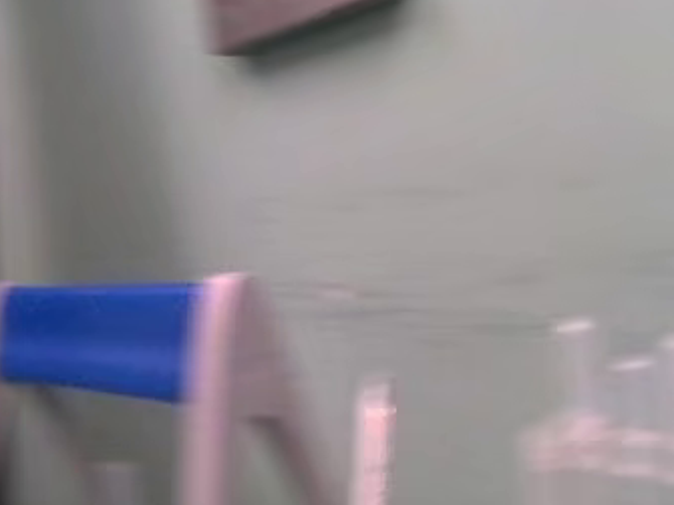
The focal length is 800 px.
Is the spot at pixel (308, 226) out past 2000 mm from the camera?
nope
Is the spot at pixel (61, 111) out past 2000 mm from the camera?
nope
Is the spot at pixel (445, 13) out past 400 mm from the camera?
yep
